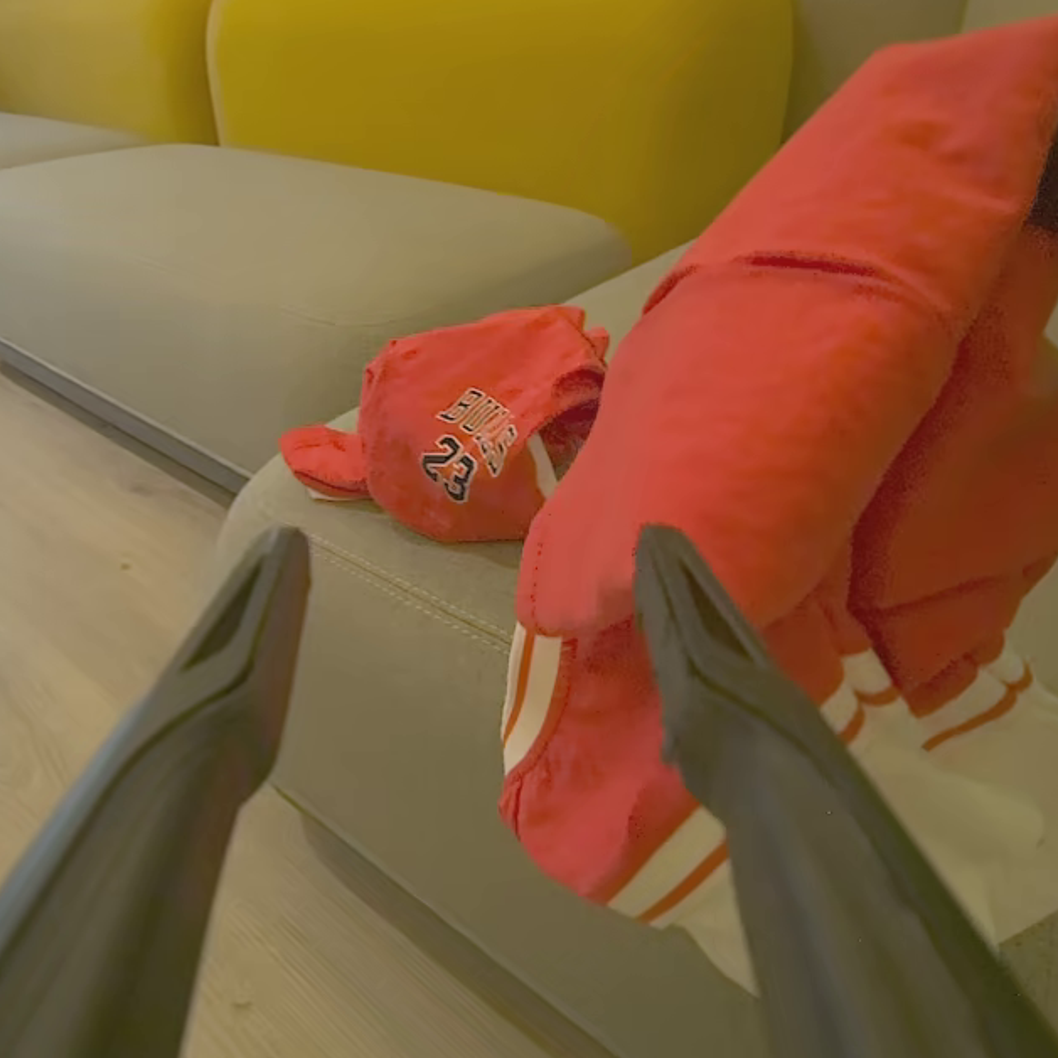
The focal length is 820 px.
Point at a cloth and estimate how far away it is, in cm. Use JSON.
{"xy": [455, 450], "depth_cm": 43.3}
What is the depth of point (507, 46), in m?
1.213
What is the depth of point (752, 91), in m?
1.179
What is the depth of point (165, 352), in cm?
101.6
